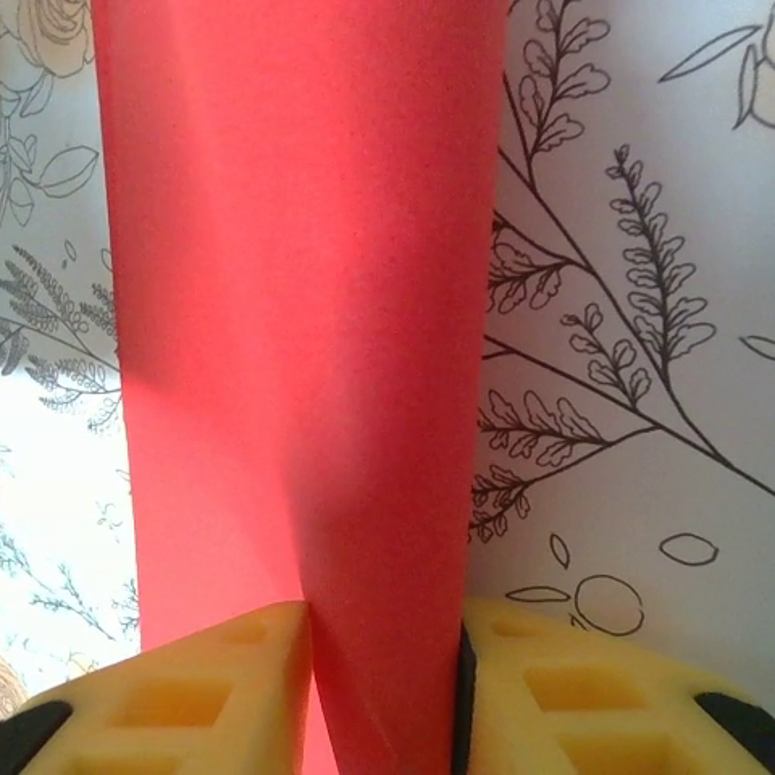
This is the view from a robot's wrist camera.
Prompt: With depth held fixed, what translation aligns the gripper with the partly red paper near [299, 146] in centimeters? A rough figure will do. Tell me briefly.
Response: Correction is 1 cm to the left and 7 cm up.

